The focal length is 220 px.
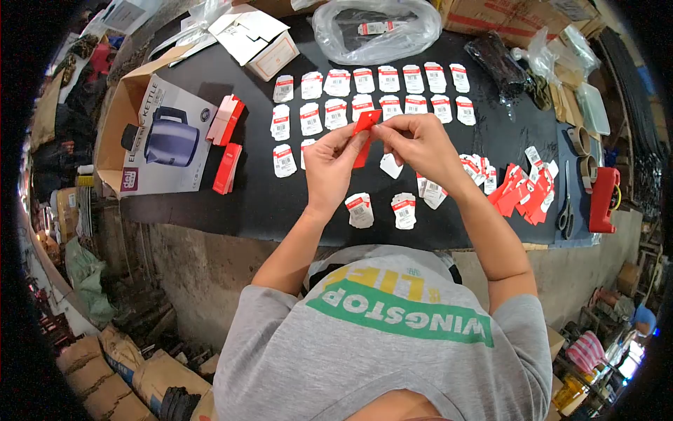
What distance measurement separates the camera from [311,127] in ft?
1.283

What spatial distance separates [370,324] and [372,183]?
0.840ft

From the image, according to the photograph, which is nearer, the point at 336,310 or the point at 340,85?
the point at 336,310

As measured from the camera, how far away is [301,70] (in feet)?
1.254

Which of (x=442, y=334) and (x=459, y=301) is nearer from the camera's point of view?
(x=442, y=334)

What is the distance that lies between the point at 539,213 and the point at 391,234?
371 millimetres

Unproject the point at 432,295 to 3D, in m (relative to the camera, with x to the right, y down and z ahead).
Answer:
(0.104, 0.108, 0.235)

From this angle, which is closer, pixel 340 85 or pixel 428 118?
pixel 428 118

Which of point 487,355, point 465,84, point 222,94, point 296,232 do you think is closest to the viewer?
point 487,355

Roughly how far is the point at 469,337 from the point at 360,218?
277 millimetres

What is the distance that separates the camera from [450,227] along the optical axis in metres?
0.391

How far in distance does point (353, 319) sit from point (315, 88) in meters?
0.408

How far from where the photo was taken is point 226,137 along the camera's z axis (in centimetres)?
39.2

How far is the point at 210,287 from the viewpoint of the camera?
1.367 m

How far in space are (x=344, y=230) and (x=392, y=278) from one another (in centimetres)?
16.6

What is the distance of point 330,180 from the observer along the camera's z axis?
0.262 meters

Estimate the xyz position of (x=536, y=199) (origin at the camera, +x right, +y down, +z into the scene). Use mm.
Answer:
(428, -18, 349)

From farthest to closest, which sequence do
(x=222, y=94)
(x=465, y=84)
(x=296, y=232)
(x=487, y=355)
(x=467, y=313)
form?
(x=222, y=94), (x=465, y=84), (x=296, y=232), (x=467, y=313), (x=487, y=355)

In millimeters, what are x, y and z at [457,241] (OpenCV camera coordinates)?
(218, 67, 391)

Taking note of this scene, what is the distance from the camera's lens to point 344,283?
0.239 metres

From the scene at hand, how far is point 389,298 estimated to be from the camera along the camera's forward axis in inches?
9.09

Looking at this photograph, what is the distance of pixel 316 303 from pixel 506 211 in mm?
414

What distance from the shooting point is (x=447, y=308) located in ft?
0.709
